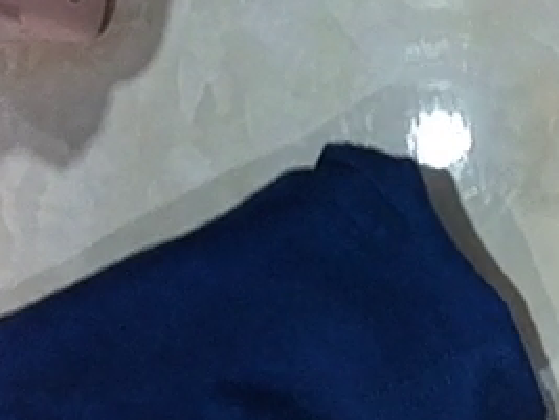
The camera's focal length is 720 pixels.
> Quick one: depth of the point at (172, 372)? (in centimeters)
22.5cm
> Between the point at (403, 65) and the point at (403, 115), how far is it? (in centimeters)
1.5cm
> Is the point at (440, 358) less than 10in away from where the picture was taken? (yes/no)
yes
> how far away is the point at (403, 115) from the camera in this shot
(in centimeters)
20.4cm
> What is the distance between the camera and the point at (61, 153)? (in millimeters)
249mm
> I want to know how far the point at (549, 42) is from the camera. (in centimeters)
18.8cm
